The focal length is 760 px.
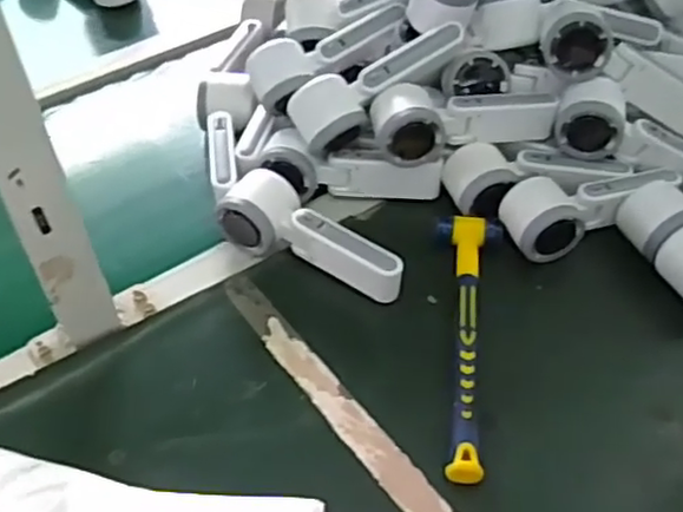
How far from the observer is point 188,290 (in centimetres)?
63.3

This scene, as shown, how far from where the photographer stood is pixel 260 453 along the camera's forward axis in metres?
0.538

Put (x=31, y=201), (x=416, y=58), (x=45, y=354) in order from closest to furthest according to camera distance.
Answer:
(x=31, y=201)
(x=45, y=354)
(x=416, y=58)

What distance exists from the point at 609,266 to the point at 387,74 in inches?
10.05

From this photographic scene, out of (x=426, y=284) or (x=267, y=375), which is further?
(x=426, y=284)

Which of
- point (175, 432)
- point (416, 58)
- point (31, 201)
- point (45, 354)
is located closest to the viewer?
point (31, 201)

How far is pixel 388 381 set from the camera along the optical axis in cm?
60.0

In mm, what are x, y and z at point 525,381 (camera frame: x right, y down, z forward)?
(153, 104, 629)

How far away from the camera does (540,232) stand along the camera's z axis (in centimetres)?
63.0

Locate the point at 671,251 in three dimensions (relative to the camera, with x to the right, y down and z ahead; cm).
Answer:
(26.9, -0.3, 61.6)

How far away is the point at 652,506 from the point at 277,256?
354 millimetres

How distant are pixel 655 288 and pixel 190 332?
1.263ft

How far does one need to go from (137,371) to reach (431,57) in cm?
36.1

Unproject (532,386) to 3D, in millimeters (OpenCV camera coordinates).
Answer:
(158, 108, 626)

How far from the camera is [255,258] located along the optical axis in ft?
2.151

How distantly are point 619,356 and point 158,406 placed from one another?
35.9cm

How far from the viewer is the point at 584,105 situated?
0.658m

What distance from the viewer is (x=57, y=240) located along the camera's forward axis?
51.8cm

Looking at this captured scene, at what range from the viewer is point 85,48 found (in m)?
1.200

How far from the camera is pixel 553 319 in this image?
637 mm

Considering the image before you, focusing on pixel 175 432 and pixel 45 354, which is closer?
pixel 175 432

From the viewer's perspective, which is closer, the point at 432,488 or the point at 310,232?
the point at 432,488

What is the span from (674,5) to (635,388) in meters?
0.378
